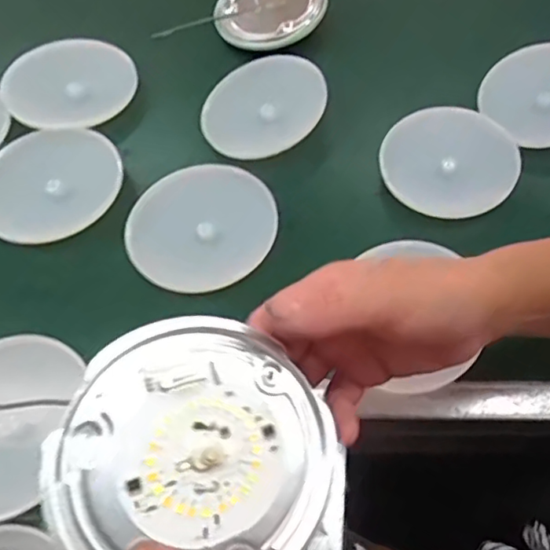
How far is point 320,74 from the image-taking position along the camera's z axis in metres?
0.494

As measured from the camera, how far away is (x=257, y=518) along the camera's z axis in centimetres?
23.1

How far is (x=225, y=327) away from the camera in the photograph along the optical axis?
0.831 ft

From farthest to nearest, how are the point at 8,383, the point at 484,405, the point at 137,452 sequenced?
the point at 8,383 > the point at 484,405 > the point at 137,452

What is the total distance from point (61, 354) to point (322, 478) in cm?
22.4

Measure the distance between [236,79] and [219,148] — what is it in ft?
0.222

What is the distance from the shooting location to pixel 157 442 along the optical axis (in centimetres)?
22.8

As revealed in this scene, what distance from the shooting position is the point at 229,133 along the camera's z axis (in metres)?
0.509

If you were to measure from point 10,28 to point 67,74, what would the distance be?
123.9 cm

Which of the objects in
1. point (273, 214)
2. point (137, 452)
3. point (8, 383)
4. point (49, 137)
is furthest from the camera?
point (49, 137)

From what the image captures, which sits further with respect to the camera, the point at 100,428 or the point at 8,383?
the point at 8,383

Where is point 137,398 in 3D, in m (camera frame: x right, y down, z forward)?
(-0.051, 0.047, 0.232)

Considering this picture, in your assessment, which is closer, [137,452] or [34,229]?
[137,452]

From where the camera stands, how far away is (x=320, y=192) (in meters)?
0.474

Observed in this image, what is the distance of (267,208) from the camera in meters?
0.459

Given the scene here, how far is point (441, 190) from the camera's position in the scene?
450mm

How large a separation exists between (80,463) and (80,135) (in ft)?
1.175

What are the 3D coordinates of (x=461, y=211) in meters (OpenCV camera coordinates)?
(0.149, -0.050, 0.440)

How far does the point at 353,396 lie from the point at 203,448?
0.091 m

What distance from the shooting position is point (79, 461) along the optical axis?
8.71 inches

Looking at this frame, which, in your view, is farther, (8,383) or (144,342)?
(8,383)

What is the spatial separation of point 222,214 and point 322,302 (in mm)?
249

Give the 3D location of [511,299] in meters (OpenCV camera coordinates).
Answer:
(0.112, 0.012, 0.259)
